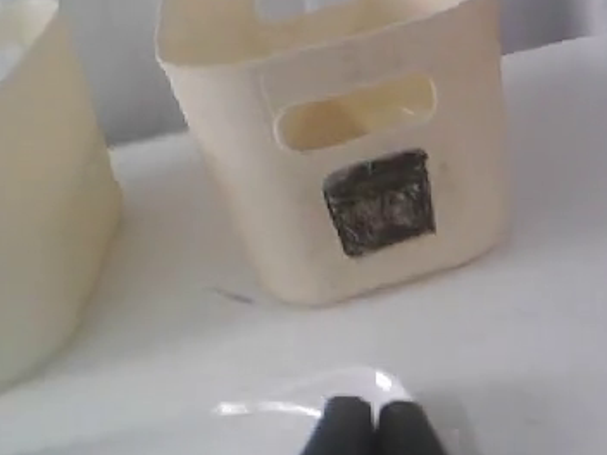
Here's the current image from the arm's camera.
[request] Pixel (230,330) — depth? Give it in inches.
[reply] The depth is 18.8 inches.
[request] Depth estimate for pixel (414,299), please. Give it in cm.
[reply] 45.1 centimeters.
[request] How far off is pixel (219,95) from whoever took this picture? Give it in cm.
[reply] It's roughly 38.6 centimeters from the lens.
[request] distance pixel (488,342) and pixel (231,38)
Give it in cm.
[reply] About 31.0 centimeters apart.
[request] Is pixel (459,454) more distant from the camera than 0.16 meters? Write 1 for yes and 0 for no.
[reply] 1
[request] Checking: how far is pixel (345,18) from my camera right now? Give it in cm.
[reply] The camera is 62.1 centimeters from pixel (345,18).
